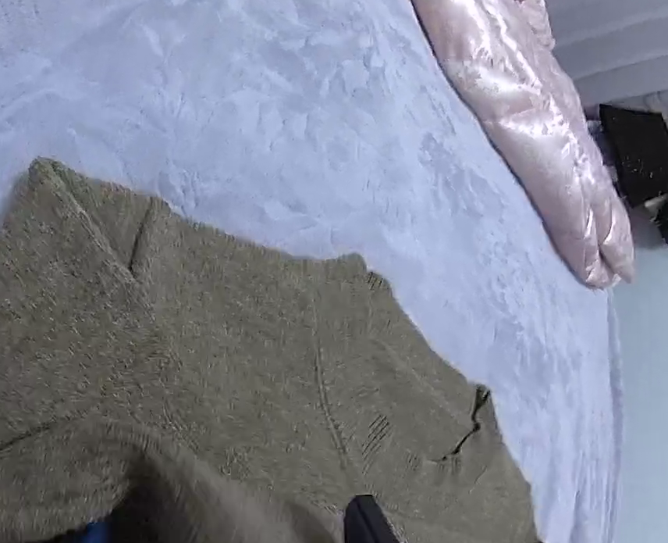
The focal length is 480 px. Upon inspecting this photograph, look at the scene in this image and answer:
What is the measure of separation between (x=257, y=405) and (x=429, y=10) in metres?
0.443

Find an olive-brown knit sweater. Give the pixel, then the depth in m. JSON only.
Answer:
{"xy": [225, 348], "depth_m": 0.148}

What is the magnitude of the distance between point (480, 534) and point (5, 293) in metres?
0.287

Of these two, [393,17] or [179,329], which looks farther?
[393,17]

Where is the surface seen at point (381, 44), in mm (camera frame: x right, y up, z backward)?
(40, 159, -311)

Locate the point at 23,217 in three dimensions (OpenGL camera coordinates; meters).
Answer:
(-0.078, 0.018, -0.105)

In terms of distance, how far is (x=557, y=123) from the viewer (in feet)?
1.564

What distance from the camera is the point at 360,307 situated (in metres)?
0.203

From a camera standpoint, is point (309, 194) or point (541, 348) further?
point (541, 348)

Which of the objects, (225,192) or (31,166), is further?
(225,192)

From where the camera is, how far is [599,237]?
0.610 metres

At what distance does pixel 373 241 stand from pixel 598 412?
21.70 inches

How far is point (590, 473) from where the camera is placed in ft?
1.714

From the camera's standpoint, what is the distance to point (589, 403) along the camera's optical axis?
0.555m

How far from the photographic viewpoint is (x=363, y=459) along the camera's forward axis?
0.190 m

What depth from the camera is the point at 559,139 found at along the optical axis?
0.478m

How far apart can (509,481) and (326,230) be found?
0.220 m

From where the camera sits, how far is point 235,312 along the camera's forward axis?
0.155m
